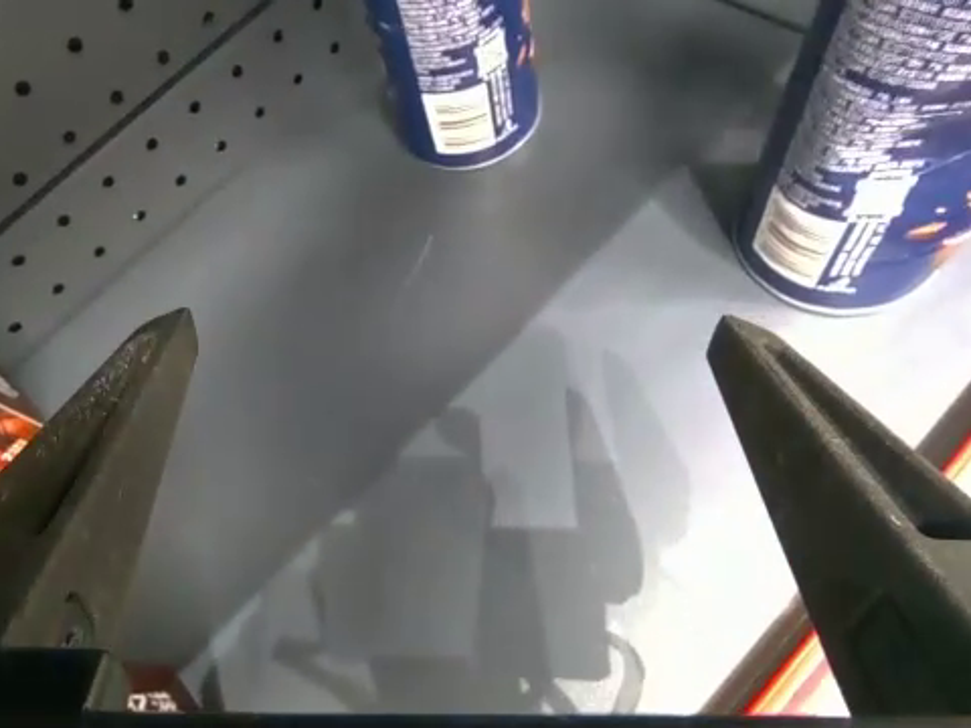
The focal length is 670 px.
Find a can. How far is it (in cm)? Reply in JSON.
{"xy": [456, 47], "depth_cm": 23.2}
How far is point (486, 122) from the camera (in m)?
0.266
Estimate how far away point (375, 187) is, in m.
0.295
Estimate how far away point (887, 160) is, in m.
0.173
